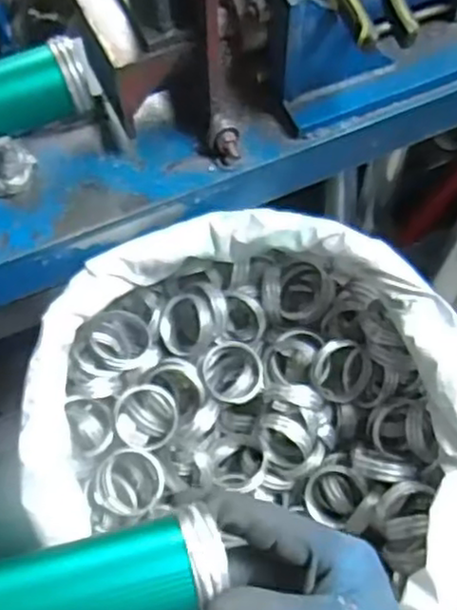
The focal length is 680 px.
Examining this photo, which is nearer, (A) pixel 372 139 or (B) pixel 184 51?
(B) pixel 184 51

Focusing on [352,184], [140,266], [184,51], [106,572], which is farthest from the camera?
[352,184]

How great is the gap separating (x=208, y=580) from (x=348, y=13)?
43.0 cm

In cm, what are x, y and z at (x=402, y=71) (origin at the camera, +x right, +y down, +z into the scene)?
(15.5, -20.2, 63.2)

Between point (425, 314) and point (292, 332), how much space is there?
142 mm

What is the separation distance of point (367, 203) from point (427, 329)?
1.420ft

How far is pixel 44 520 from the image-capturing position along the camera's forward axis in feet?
1.720

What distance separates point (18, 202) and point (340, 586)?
15.98 inches

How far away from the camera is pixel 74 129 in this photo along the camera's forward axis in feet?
1.997

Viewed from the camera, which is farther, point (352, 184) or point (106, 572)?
point (352, 184)

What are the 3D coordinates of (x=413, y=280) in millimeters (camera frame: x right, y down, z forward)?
(154, -18, 565)

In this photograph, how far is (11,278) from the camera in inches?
22.35

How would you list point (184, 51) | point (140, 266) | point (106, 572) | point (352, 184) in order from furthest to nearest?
point (352, 184)
point (140, 266)
point (184, 51)
point (106, 572)

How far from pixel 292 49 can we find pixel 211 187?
12.3 cm

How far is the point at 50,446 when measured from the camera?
21.52 inches

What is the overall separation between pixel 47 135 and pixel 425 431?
40.7 cm

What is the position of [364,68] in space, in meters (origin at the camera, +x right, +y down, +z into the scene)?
(0.120, -0.203, 0.627)

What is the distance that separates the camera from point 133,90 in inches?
21.25

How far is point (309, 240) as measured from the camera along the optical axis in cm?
59.3

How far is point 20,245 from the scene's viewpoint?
0.555 metres

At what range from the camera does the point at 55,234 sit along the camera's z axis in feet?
1.839

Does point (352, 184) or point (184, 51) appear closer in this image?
point (184, 51)

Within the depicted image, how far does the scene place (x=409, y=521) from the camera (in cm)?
52.7
